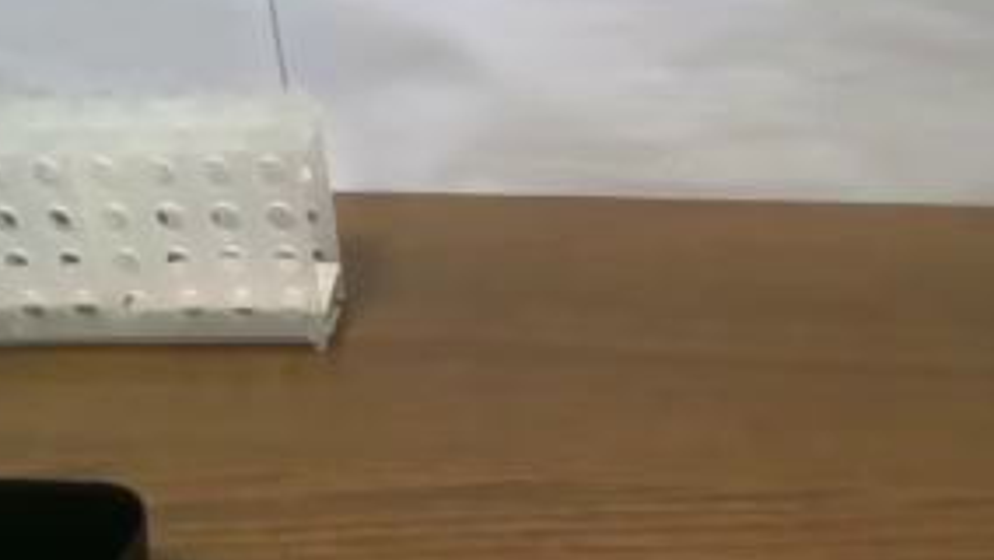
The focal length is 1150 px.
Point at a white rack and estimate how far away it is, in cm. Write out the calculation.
Pixel: (113, 218)
Edges: (91, 98), (93, 340)
Size in pixels = √((93 - 91)² + (340 - 98)²) = 242 px
Physical size ≈ 9.9 cm
Depth = focal length × physical size / size in pixels = 1150 × 9.9 / 242 = 47.0 cm
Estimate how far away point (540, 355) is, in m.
0.492
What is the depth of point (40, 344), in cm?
49.7
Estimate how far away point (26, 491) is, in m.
0.340
